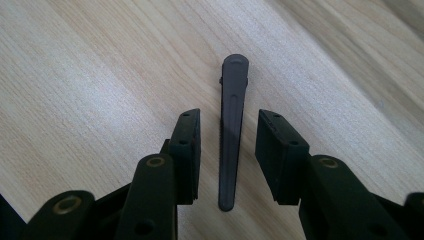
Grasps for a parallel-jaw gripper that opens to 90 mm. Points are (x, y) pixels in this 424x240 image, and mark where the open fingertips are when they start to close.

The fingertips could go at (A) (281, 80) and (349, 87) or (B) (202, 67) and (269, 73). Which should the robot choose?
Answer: B

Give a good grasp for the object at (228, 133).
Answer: [[174, 111], [289, 108]]

